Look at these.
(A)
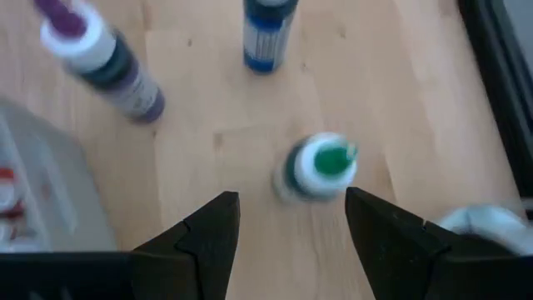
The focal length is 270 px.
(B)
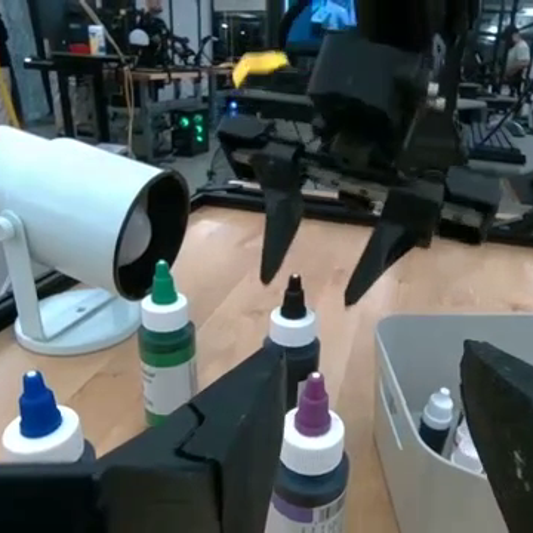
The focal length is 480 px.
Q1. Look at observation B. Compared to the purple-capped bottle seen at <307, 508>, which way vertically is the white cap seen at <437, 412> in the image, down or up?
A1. up

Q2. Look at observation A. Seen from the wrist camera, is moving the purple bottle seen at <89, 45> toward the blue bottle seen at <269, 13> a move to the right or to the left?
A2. right

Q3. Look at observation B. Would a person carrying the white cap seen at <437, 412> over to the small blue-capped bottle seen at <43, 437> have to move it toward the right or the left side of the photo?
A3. left

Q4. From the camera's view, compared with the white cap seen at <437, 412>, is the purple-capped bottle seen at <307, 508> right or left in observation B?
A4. left

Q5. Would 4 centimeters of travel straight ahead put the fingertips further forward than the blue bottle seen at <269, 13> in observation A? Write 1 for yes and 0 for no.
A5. 0

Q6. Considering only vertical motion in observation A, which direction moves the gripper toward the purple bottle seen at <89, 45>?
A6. up

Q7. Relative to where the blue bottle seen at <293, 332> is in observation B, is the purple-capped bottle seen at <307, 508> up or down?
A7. down

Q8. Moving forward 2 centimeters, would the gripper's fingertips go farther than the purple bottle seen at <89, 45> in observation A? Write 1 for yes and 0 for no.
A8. 0

